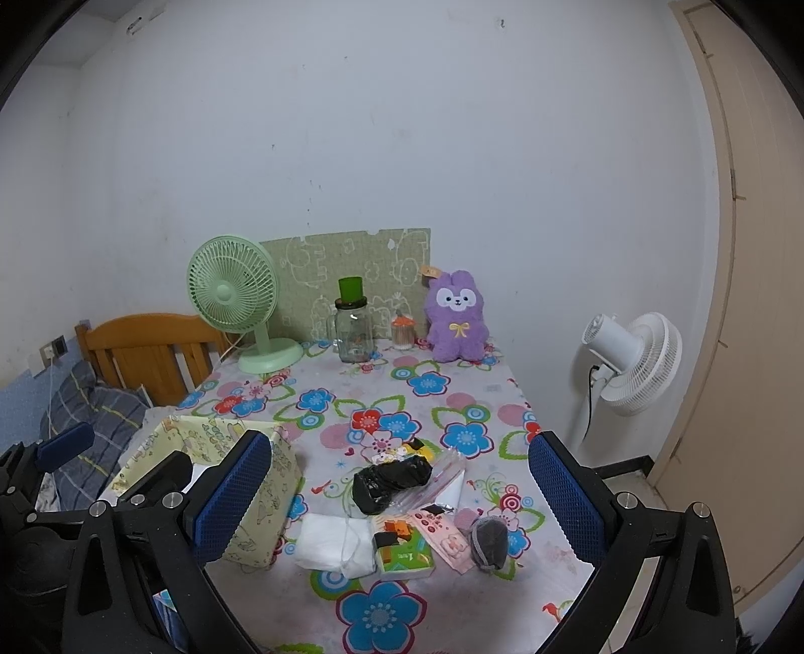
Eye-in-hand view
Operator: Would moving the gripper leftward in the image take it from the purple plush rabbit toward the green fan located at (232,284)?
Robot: Yes.
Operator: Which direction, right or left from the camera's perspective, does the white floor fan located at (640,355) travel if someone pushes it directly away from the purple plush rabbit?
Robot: Right.
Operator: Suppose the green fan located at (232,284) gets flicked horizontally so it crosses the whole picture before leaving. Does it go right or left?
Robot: Right.
